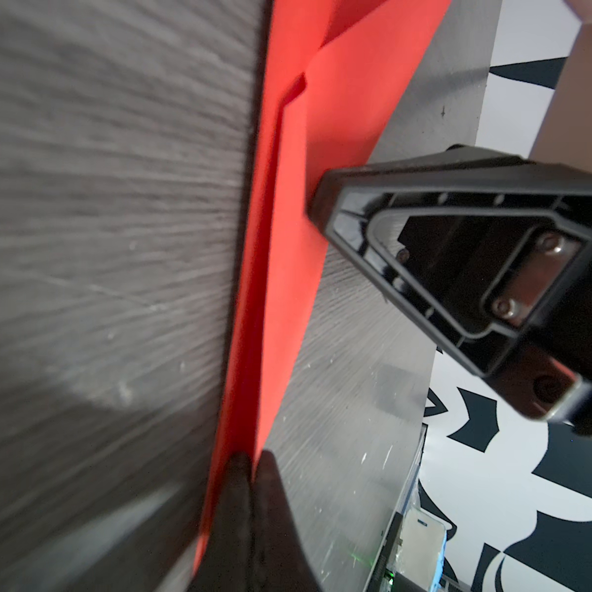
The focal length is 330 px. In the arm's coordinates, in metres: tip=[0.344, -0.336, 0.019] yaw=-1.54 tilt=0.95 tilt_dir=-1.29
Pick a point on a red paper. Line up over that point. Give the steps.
Red paper: pixel (344, 48)
Where the gripper would land: (232, 466)
Error right in the picture ≈ 0.034 m
Error up in the picture ≈ 0.108 m
Picture right, in the arm's axes = (cos(yaw), sin(yaw)) = (cos(-1.54), sin(-1.54)) = (0.031, -1.000)
Picture up, in the arm's axes = (-sin(yaw), cos(yaw)) = (1.000, 0.031)
Move = error right * picture right + error up * picture up = 0.034 * (0.031, -1.000) + 0.108 * (1.000, 0.031) = (0.109, -0.031) m
New position = tip + move = (0.344, -0.336) + (0.109, -0.031) = (0.453, -0.367) m
Distance to move = sqrt(0.109^2 + (-0.031)^2) = 0.113 m
Lined up before the move (within 0.02 m)? 0.113 >= 0.02, so no
